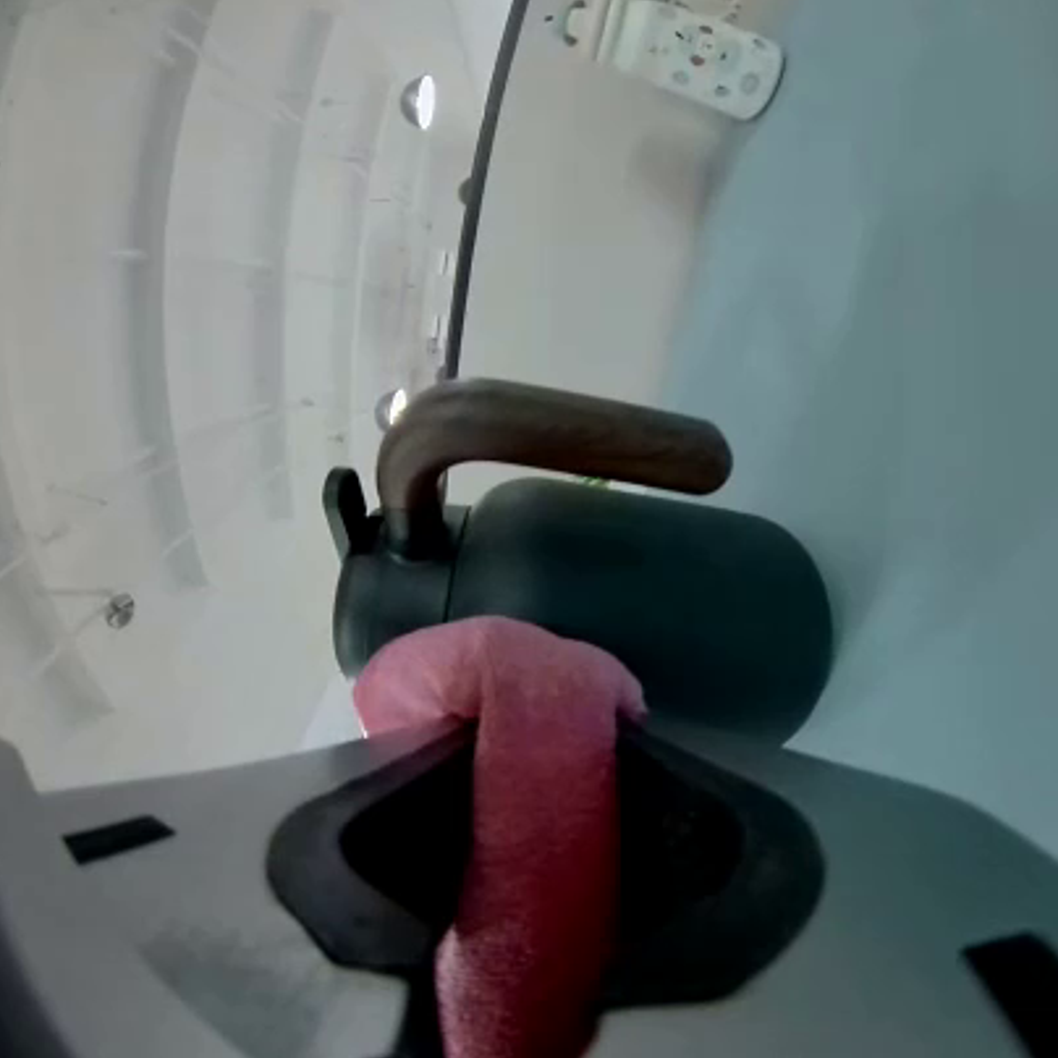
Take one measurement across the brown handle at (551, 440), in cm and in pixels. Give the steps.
Actual size ≈ 10.3 cm
Opposite edges: (377, 468), (695, 418)
Size in pixels = sqrt((695 - 377)^2 + (468 - 418)^2) = 322 px
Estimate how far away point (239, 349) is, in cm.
285.1
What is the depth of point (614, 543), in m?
0.15
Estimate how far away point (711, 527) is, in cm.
16.1
